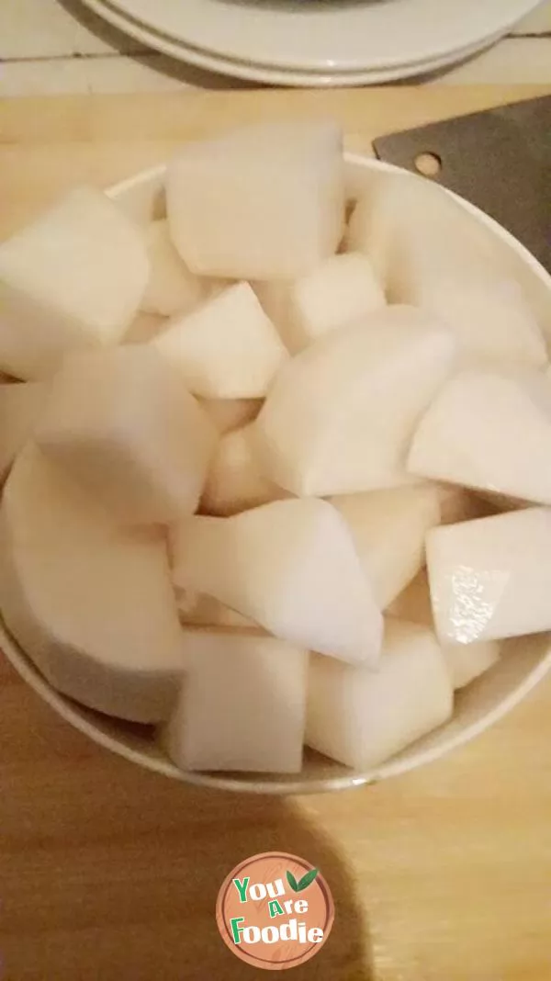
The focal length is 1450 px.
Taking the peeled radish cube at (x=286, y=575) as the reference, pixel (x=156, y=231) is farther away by 7.2 centimeters.
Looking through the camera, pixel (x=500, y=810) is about 44.1 centimeters away.
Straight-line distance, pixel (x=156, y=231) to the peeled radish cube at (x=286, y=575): 13.2 centimeters.
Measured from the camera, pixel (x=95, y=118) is 53.2 centimeters away.
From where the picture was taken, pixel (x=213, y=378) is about 42.4 centimeters away.
